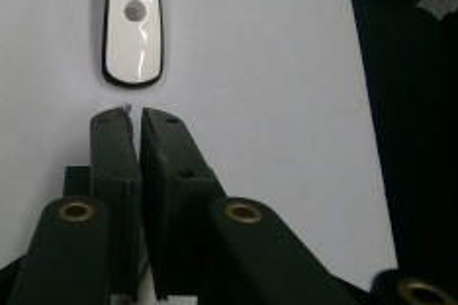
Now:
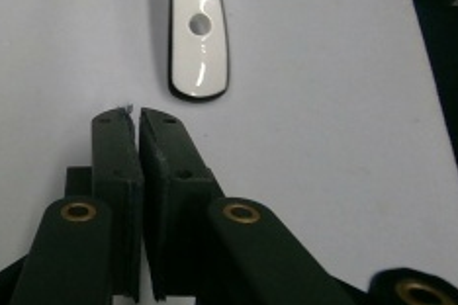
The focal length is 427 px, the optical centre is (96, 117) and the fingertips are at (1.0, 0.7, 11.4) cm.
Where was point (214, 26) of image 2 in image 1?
[149, 13]
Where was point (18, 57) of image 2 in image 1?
out of view
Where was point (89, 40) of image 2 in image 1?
[28, 24]
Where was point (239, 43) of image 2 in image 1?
[177, 33]
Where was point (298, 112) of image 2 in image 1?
[230, 101]
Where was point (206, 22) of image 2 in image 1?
[142, 9]
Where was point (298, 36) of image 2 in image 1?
[236, 26]
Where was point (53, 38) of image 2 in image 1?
out of view
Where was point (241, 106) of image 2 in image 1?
[175, 93]
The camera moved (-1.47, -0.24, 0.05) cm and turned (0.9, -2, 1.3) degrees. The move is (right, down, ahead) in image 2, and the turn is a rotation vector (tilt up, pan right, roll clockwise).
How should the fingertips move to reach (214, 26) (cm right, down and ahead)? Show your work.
Same point in image 1: (149, 13)
Lens distortion: small
With the camera's turn undone = (149, 13) rotated by (-0.9, 2, -1.3) degrees = (162, 18)
Disparity in x = 162 - 214 = -52 px
Pixels from centre = 162 - 96 = 66 px
Depth = (focal length * move right - pixels from centre * move ahead) / disparity = (427 * (-1.47) - 66 * 0.05) / (-52) = (-627.69 - 3.3) / (-52) = -630.99 / (-52) = 12.1 cm
Right of the camera = (x - centre x) * depth / focal length = (214 - 96) * 12.1 / 427 = 3.3 cm
Down from the camera = (y - centre y) * depth / focal length = (26 - 117) * 12.1 / 427 = -2.6 cm
From the fingertips = (right, down, depth) - fingertips = (3.3, -2.6, 12.1) - (1.0, 0.7, 11.4) = (2.3, -3.3, 0.7) cm
Between the fingers? no
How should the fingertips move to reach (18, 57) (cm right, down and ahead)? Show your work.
Same point in image 1: out of view, so can't triangulate
Depth by eye ~ 12.8 cm
Right of the camera = (x - centre x) * depth / focal length = (18 - 96) * 12.8 / 427 = -2.3 cm
Down from the camera = (y - centre y) * depth / focal length = (57 - 117) * 12.8 / 427 = -1.8 cm
From the fingertips = (right, down, depth) - fingertips = (-2.3, -1.8, 12.8) - (1.0, 0.7, 11.4) = (-3.3, -2.5, 1.4) cm
Between the fingers? no
